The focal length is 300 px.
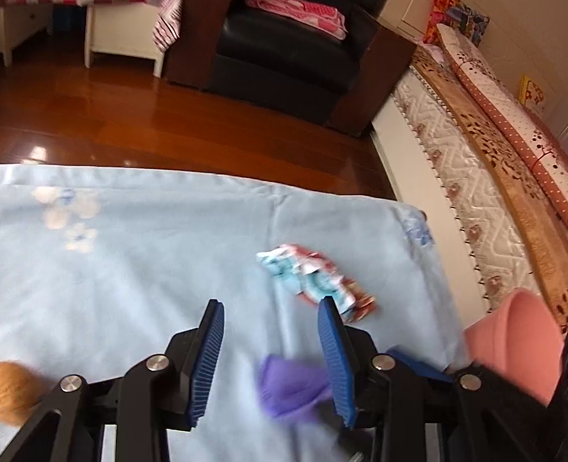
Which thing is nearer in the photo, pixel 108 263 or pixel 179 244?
pixel 108 263

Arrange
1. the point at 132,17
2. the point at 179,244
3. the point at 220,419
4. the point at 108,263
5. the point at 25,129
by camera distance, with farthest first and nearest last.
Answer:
1. the point at 132,17
2. the point at 25,129
3. the point at 179,244
4. the point at 108,263
5. the point at 220,419

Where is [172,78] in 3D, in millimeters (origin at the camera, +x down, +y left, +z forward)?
(-634, 457, 1065)

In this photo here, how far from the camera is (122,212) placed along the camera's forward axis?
178mm

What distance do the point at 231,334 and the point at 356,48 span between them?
4.192ft

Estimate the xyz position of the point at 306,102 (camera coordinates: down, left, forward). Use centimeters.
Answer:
(-53.6, -9.7, 117.3)

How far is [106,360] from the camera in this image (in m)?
0.134

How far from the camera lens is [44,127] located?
76.2cm

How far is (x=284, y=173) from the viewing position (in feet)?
3.408

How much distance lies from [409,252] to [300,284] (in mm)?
122

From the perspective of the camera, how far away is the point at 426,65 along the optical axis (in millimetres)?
1013

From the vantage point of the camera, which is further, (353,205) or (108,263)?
(353,205)

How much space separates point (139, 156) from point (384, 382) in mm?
962

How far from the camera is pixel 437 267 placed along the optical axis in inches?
10.65

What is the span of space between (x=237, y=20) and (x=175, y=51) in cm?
27.5

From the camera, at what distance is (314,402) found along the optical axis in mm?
165

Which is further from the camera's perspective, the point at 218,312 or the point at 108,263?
the point at 108,263

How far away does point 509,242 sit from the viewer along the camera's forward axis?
0.578m

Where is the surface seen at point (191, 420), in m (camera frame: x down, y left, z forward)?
(0.050, 0.024, 0.064)

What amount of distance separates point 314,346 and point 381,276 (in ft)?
0.289

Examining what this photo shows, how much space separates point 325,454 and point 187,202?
0.193 m

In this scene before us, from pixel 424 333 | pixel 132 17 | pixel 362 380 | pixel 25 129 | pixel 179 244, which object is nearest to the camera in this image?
pixel 362 380

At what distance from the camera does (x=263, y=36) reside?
36.96 inches
